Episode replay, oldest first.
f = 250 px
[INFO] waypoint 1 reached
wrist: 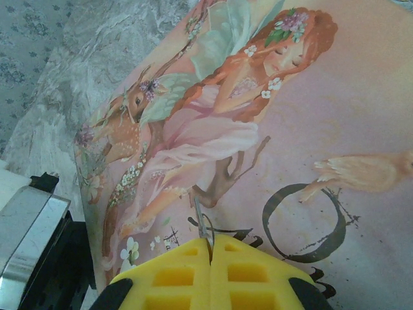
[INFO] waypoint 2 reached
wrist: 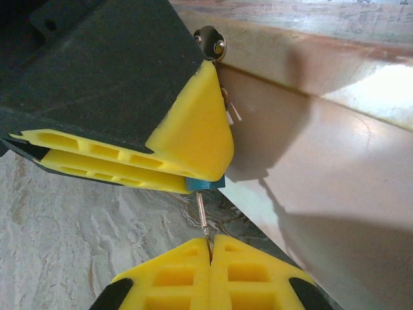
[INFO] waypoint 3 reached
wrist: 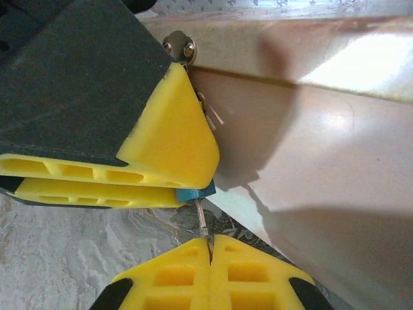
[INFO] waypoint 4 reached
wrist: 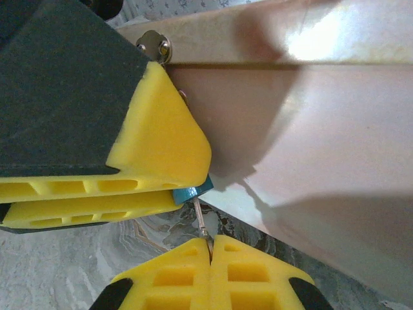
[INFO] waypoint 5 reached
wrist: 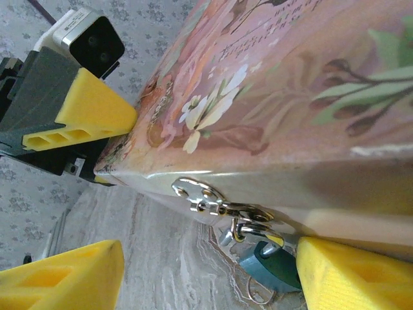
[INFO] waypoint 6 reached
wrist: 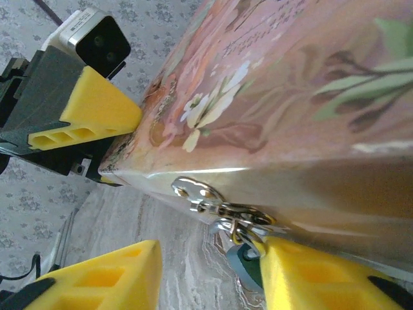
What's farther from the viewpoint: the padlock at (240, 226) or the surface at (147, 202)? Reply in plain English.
I'd go with the surface at (147, 202).

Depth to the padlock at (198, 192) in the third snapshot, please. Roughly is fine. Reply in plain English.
Depth: 9 centimeters.

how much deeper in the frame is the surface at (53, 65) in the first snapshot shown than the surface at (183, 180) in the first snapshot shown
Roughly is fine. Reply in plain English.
Close to 38 centimeters.

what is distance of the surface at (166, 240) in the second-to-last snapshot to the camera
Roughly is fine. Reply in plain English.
It's about 22 centimeters away.

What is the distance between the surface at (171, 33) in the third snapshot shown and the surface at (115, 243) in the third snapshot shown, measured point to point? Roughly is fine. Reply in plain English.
Around 15 centimeters, point to point.

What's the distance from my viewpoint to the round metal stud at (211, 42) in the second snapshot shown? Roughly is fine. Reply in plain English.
That's 10 centimeters.

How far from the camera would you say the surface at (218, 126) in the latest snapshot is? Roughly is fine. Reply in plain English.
The surface at (218, 126) in the latest snapshot sits about 7 centimeters away.

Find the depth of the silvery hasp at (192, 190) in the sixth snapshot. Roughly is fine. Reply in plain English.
Approximately 8 centimeters.

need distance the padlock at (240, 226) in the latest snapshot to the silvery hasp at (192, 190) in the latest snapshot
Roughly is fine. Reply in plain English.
I'd say 2 centimeters.

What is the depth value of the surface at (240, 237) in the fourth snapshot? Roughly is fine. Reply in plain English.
Somewhere near 17 centimeters.

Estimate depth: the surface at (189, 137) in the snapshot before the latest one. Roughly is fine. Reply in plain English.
The depth is 8 centimeters.

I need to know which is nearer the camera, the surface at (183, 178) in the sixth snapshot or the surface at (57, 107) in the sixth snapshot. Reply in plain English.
Pretty sure it's the surface at (183, 178) in the sixth snapshot.

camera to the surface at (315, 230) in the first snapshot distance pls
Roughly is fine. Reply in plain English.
It's about 8 centimeters away.

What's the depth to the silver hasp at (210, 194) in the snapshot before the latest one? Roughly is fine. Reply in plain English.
7 centimeters or so.

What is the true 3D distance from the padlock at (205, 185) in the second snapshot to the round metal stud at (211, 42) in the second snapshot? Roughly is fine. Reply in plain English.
They're about 6 centimeters apart.

